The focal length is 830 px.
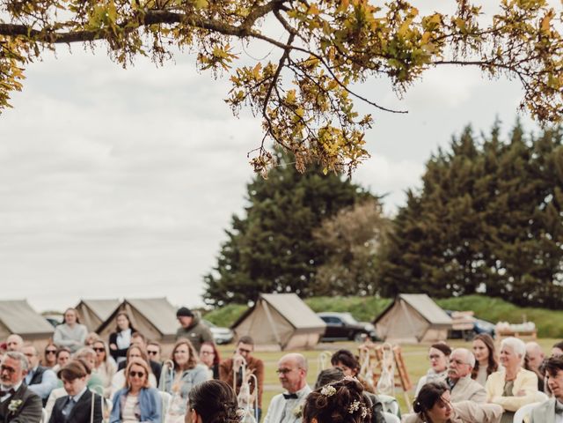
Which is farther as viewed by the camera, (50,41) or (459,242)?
(459,242)

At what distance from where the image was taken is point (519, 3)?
5.33 metres

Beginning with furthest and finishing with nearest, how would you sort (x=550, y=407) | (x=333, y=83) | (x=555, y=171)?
(x=555, y=171) > (x=550, y=407) > (x=333, y=83)

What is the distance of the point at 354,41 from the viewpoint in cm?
475

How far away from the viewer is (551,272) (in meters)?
50.2

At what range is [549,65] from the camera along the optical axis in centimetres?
538

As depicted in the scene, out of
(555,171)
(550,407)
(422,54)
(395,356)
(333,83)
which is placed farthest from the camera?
(555,171)

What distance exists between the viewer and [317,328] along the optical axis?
33688 mm

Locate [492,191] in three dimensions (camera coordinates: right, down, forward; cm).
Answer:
(1347, -127, 5294)

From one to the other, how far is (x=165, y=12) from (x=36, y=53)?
870mm

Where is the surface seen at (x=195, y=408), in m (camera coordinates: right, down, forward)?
(-0.51, 1.16, 4.88)

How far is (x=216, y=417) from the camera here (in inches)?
191

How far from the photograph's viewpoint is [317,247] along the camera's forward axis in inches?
2461

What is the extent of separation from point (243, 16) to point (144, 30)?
82 centimetres

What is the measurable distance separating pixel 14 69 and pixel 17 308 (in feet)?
68.8

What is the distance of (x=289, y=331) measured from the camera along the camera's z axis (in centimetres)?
3278

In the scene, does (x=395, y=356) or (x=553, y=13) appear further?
(x=395, y=356)

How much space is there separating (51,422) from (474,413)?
4264 millimetres

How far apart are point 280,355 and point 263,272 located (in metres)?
32.3

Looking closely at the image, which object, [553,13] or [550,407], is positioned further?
[550,407]

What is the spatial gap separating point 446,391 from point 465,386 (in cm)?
182

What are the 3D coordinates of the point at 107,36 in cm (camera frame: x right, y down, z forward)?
(-104, -104, 494)

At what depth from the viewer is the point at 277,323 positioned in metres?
33.4
